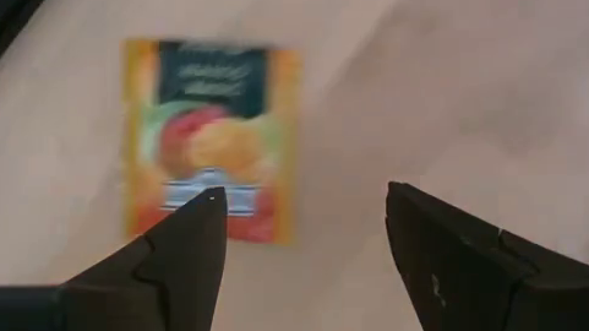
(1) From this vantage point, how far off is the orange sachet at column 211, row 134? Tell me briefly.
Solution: That's 14.2 centimeters.
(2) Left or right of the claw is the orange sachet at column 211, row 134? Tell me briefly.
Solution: From what I can see, left.
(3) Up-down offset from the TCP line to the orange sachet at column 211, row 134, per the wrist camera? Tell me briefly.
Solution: Estimate: 0.4 centimeters up.
